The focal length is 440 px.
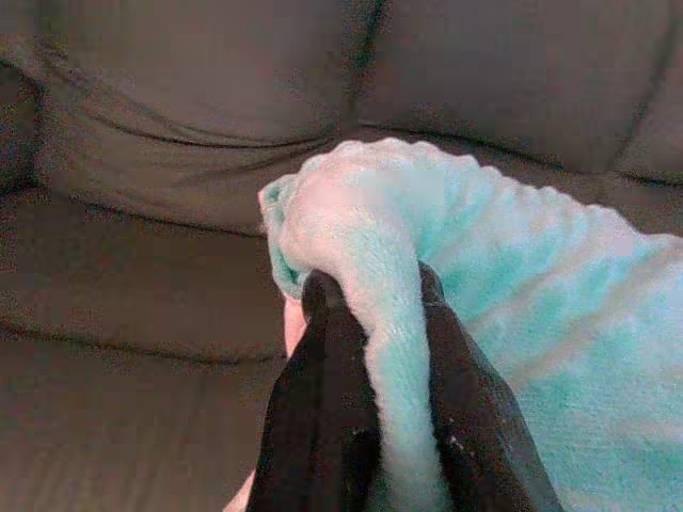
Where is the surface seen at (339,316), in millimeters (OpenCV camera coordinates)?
(-1, 10, 70)

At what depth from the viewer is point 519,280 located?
0.411 feet

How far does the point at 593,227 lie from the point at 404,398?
0.108 m

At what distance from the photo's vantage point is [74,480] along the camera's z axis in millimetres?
368

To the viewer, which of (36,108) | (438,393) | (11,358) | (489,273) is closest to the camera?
(438,393)

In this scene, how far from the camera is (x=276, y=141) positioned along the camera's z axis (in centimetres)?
68.6

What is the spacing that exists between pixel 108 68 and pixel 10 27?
12.4 centimetres

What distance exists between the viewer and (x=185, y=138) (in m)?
0.629

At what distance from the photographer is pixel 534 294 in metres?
0.122

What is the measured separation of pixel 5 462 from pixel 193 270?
0.964 ft

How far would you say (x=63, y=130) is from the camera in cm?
59.4

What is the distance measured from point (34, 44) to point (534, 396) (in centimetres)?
72.1

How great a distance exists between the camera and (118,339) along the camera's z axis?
1.591 ft

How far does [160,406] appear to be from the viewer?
436 millimetres

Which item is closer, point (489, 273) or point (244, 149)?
point (489, 273)

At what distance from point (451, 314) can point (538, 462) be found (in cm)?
2.4

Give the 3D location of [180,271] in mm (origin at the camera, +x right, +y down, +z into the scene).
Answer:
(-228, 21, 592)

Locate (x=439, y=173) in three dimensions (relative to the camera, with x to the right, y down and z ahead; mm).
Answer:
(28, -25, 130)

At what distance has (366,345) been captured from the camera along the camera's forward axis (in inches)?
2.59

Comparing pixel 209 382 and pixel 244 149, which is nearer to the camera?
pixel 209 382

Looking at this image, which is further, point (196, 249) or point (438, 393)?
point (196, 249)

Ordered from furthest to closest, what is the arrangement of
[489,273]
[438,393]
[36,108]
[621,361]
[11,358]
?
[36,108] > [11,358] > [489,273] > [621,361] > [438,393]
